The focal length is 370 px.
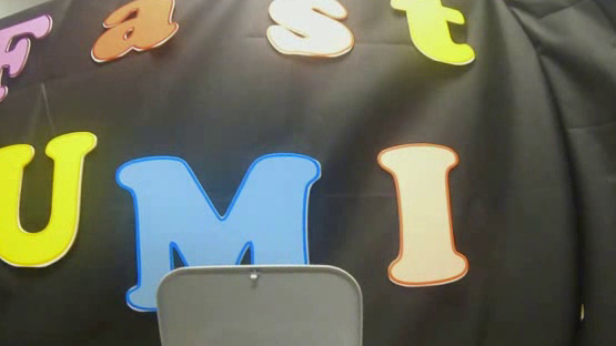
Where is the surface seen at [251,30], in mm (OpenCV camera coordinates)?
(-115, -353, 701)

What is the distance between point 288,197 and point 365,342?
0.323m

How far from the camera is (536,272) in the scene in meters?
0.604

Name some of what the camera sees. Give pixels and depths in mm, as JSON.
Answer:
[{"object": "raised lid", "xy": [260, 343], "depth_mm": 284}]

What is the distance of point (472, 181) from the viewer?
65.6cm

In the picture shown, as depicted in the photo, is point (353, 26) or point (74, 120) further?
point (353, 26)

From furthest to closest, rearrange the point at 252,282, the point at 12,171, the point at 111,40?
the point at 111,40 → the point at 12,171 → the point at 252,282

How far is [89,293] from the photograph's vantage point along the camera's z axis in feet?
1.762

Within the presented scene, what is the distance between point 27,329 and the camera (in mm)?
497

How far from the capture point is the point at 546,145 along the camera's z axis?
67.1cm

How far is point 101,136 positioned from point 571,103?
3.334 feet

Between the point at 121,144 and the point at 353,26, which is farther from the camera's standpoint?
the point at 353,26

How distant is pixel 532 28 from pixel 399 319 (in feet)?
2.960

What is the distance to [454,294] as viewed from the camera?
598mm

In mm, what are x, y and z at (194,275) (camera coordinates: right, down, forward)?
(-99, 98, 286)

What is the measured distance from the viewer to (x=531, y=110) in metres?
0.693

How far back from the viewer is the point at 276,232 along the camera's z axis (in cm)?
58.9

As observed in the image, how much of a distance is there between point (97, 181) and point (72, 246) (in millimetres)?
149
